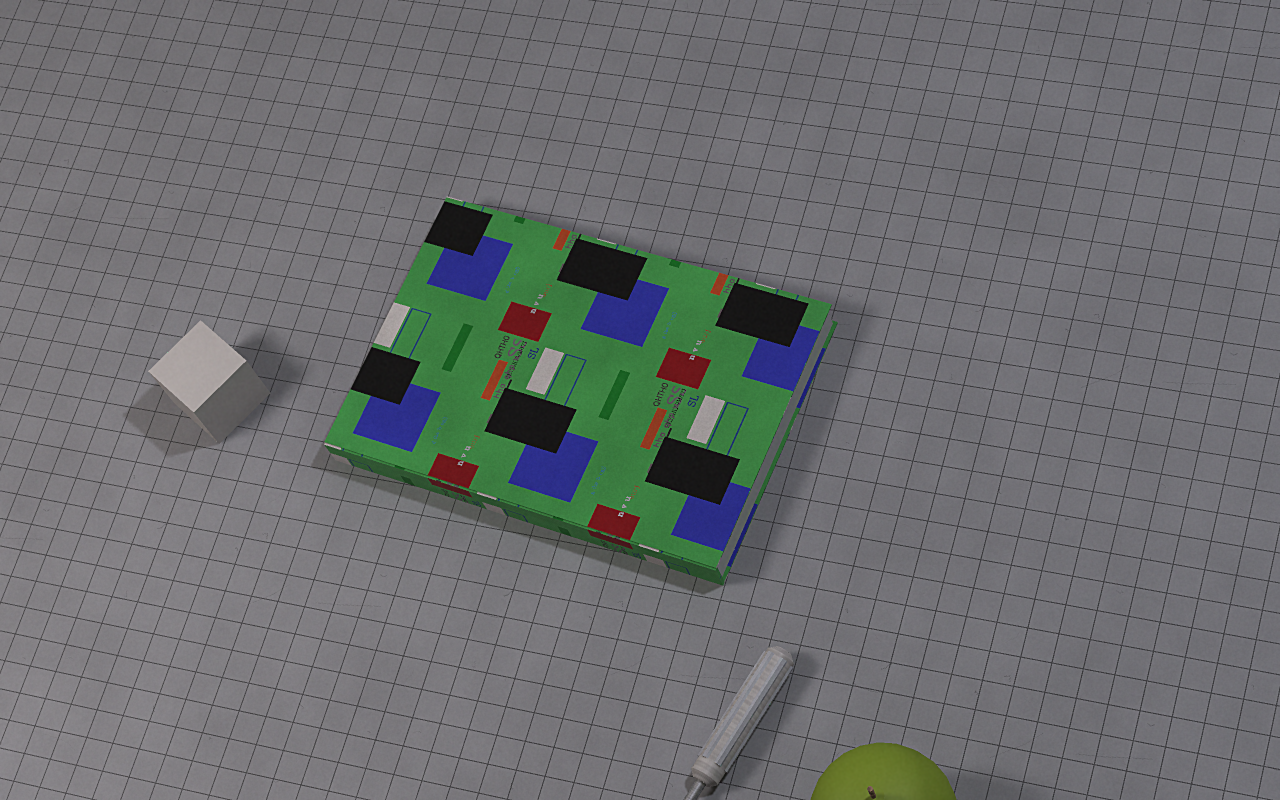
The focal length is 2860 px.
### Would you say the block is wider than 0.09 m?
no

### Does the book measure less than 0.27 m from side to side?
yes

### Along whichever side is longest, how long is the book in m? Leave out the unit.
0.22

